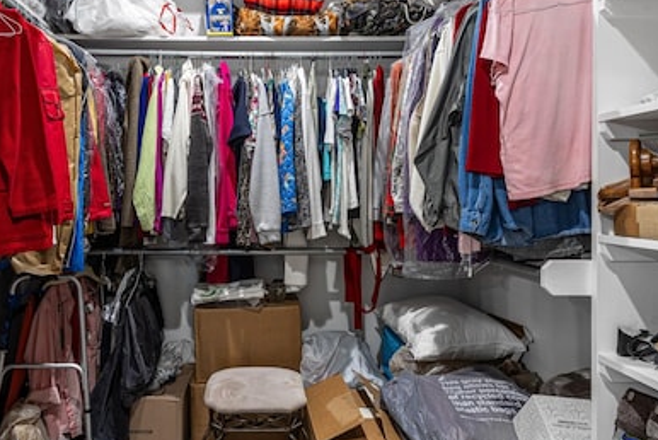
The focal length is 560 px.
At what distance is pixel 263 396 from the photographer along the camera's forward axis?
2299 mm

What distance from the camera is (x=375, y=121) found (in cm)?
268

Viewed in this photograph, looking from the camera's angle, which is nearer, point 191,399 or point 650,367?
point 650,367

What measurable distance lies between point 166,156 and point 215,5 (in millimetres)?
785

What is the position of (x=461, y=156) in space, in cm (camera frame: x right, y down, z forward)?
(38, -19, 171)

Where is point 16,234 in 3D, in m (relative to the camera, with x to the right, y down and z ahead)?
(-0.93, 0.04, 1.58)

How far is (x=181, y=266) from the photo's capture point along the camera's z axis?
3.06 m

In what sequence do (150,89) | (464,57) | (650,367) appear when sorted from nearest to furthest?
(650,367)
(464,57)
(150,89)

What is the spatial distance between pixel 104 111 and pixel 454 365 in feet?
6.11

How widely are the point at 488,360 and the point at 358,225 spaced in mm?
807

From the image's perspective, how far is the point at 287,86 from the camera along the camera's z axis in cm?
262

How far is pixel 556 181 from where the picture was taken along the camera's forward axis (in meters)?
1.59

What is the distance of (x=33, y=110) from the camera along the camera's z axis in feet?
5.34

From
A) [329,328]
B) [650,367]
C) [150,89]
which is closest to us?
[650,367]

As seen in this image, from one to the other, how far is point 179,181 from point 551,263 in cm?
156

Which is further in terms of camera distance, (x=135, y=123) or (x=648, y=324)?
(x=135, y=123)

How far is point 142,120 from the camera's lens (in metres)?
2.52

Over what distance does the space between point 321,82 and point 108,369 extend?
72.1 inches

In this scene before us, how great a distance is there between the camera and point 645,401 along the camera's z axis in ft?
5.05

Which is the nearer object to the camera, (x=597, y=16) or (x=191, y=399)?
(x=597, y=16)

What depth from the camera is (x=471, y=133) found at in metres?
1.67

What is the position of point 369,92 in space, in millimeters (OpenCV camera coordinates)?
(182, -609, 2723)

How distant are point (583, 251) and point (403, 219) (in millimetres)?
734
